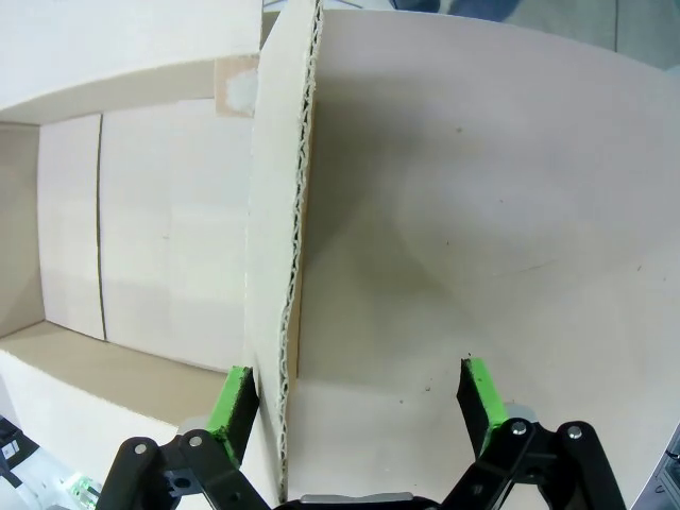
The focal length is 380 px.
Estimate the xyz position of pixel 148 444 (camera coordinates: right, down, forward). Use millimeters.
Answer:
(-53, 50, 89)

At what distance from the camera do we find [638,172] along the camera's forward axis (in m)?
0.24

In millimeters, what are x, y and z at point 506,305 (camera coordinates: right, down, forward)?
(130, 32, 283)

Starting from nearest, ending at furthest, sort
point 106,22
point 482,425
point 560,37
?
point 482,425
point 106,22
point 560,37

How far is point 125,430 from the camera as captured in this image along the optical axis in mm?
263

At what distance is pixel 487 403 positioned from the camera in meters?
0.11

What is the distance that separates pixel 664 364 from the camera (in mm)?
261

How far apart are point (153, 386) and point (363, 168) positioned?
0.837ft

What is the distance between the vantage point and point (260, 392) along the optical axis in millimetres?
136

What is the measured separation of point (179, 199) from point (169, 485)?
274mm

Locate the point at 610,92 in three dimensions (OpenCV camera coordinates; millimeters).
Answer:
(217, -139, 235)

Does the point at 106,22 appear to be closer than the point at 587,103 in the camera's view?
Yes

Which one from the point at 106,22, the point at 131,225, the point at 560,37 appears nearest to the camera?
the point at 106,22

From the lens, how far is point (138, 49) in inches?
7.82

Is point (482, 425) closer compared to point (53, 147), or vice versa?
point (482, 425)

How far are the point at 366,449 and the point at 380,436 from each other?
0.073 feet

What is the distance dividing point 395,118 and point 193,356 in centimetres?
27.6

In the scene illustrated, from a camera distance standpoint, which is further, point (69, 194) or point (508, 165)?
point (69, 194)

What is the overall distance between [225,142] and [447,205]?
18.5 centimetres

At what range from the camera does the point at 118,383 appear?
29.2 centimetres

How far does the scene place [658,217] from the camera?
0.799 feet

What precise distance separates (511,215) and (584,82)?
129 mm

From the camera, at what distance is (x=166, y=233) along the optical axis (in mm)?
326
